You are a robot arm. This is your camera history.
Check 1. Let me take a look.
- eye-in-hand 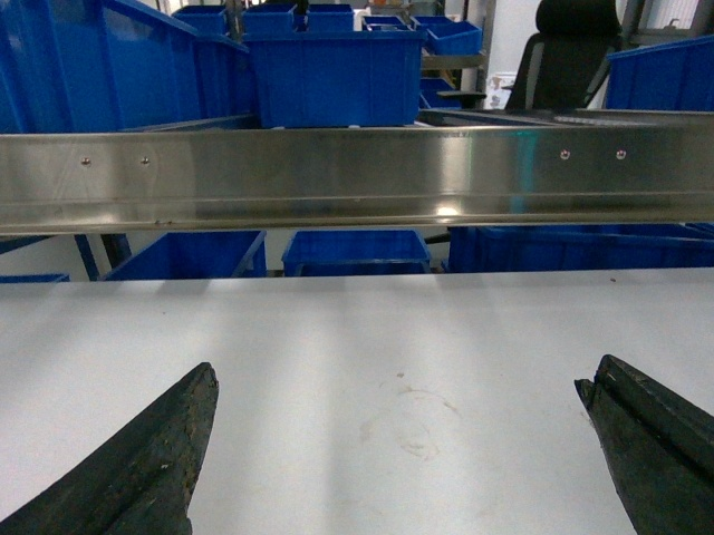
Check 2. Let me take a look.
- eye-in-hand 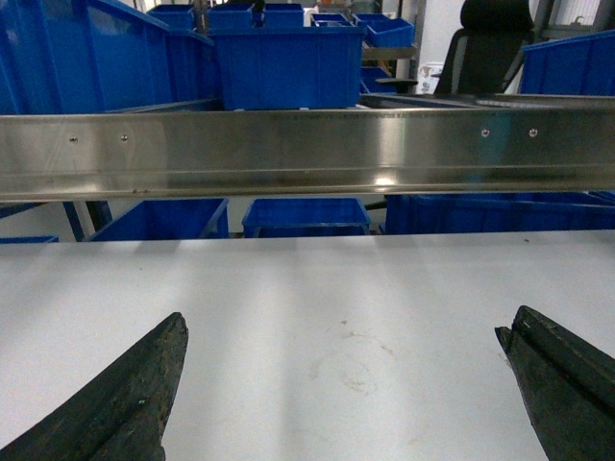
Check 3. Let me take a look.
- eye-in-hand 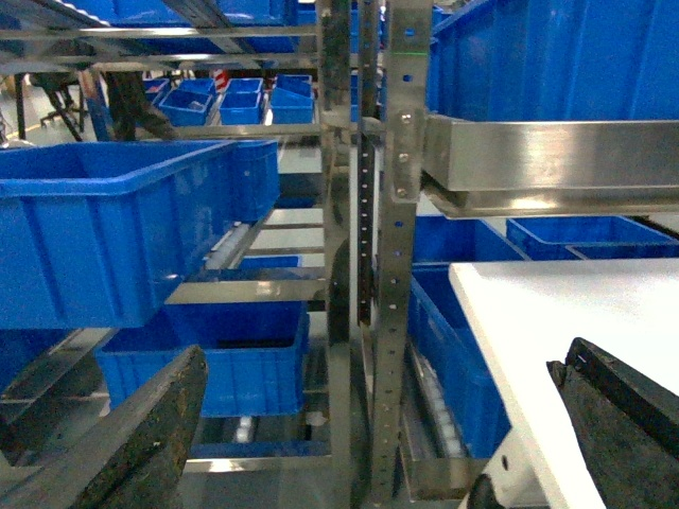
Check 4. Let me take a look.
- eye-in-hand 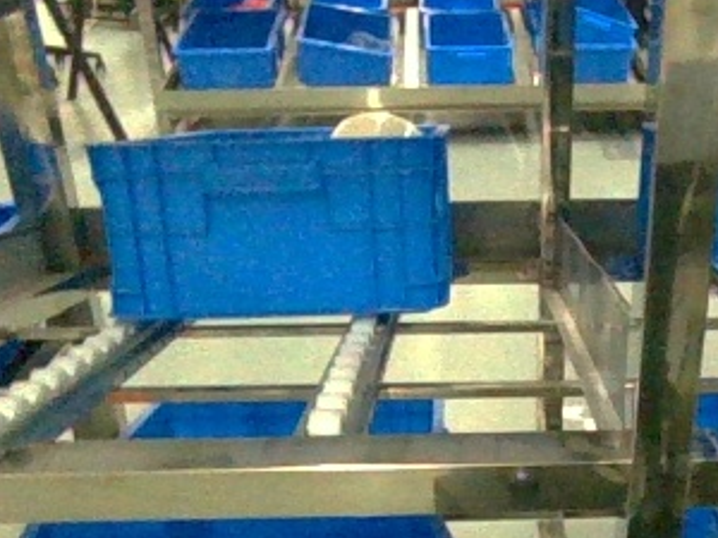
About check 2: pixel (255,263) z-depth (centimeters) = 49.4
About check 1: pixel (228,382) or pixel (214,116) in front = pixel (228,382)
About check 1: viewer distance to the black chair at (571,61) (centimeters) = 164.7
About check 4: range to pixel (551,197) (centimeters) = 123.0
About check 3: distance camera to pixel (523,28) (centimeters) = 44.9
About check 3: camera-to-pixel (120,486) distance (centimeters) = 6.8
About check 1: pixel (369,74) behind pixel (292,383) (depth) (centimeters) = 47.3
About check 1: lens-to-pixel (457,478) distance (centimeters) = 30.8
